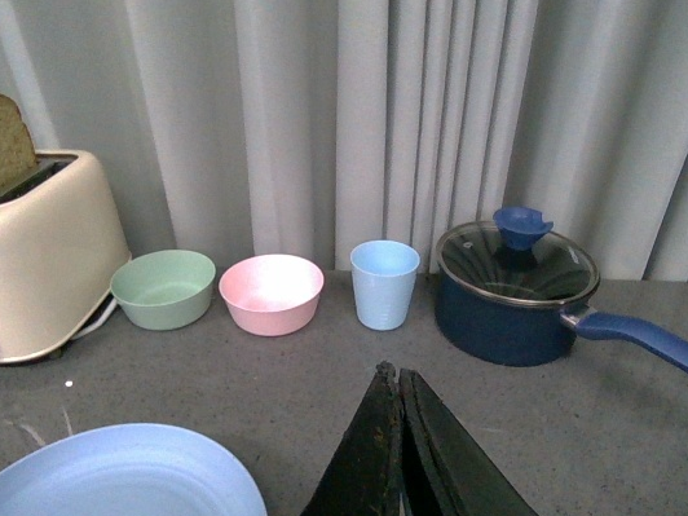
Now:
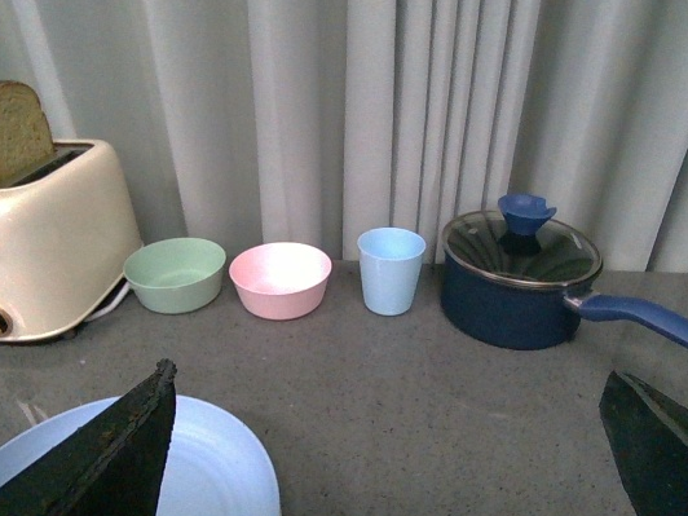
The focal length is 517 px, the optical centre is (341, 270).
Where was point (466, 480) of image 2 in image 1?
hidden
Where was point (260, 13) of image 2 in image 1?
[247, 21]
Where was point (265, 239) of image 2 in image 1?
[256, 250]
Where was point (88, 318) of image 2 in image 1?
[74, 337]
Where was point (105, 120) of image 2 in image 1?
[88, 127]
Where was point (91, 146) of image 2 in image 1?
[75, 158]
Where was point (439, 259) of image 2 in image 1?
[433, 269]
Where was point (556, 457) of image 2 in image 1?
[553, 482]
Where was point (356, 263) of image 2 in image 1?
[349, 274]
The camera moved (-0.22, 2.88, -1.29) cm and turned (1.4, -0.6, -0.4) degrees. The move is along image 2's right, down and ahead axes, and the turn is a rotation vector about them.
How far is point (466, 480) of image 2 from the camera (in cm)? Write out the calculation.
In image 1: hidden, so can't triangulate
Estimated depth: about 39.3 cm
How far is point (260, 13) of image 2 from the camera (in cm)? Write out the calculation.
In image 1: (247, 21)
Lens distortion: small
Without the rotation = (247, 21) rotated by (-1.4, 0.6, 0.4) degrees = (255, 36)
Disparity in y = 36 - 13 = 23 px
Pixels from centre = 36 - 270 = -234 px
Depth = (focal length * move down - pixels from centre * move ahead) / disparity = (517 * 2.88 - (-234) * (-1.29)) / 23 = (1488.96 - 301.86) / 23 = 1187.1 / 23 = 51.6 cm
